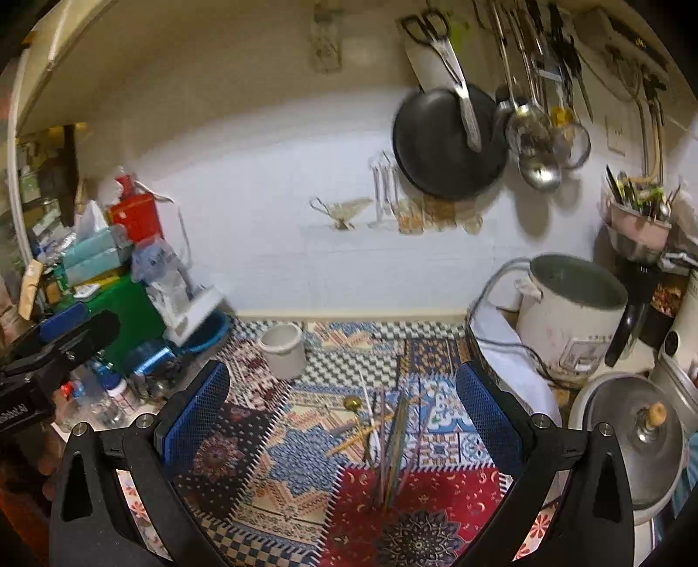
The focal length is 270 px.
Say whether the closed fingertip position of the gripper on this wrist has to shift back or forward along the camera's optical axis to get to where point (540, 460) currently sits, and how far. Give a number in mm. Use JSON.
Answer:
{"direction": "back", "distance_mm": 82}

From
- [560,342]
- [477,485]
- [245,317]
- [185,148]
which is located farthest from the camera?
[245,317]

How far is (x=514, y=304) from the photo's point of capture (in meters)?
0.589

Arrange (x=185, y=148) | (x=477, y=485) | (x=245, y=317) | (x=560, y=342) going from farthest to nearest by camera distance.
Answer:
(x=245, y=317), (x=185, y=148), (x=560, y=342), (x=477, y=485)

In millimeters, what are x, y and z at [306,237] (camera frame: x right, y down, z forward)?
(-80, -116, 599)

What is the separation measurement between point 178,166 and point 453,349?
31.83 inches

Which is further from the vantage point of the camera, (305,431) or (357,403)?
(357,403)

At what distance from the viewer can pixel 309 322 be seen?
68.6 cm

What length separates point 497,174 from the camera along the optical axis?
1.387 feet

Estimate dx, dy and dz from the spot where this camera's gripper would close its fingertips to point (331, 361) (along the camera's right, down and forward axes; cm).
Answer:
(-2.4, 12.5, 45.2)

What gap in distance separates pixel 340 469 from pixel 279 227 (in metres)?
0.507

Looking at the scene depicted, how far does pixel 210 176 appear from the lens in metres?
0.555

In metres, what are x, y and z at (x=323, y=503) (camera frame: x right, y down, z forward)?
(-0.027, 0.311, 0.298)

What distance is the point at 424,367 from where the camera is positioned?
1.731 ft

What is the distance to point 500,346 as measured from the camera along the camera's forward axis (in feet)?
1.616

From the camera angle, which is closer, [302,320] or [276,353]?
[276,353]

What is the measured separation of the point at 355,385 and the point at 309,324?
0.226m

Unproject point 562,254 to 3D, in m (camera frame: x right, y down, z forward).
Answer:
(0.540, -0.083, 0.494)

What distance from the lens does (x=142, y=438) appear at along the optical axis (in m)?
0.057

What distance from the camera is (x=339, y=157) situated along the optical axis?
0.505 metres

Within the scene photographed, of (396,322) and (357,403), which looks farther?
(396,322)

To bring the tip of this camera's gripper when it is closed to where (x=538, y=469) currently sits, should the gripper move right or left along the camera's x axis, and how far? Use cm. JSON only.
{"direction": "right", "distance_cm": 5.2}

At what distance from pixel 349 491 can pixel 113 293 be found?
2.063 ft

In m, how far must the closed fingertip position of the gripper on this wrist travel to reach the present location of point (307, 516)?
0.328

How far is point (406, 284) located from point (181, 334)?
0.536m

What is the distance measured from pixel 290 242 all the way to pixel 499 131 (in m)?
0.504

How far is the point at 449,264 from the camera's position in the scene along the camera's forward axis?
576 mm
